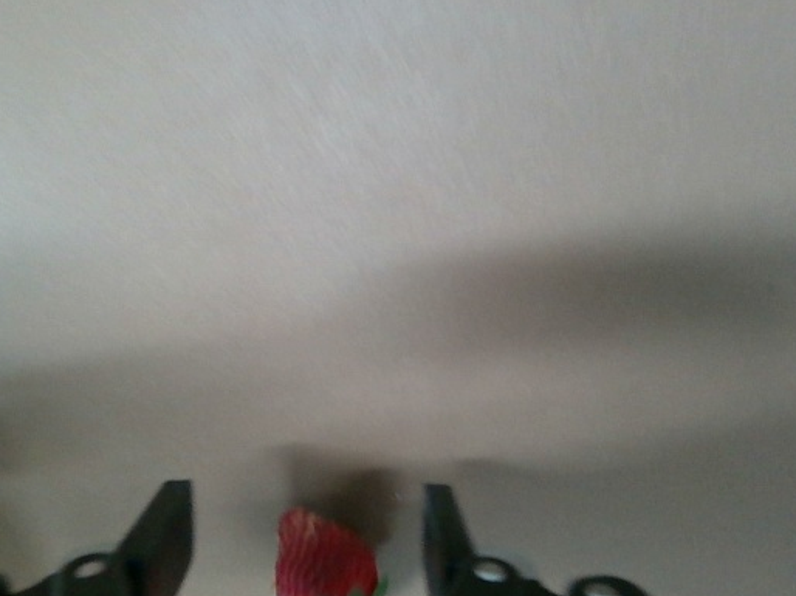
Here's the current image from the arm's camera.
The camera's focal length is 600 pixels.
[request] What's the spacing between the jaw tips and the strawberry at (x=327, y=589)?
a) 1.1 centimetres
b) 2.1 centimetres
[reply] b
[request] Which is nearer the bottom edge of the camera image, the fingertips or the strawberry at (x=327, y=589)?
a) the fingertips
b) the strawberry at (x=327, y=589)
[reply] b
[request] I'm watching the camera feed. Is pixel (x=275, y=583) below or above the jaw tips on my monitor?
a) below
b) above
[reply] a
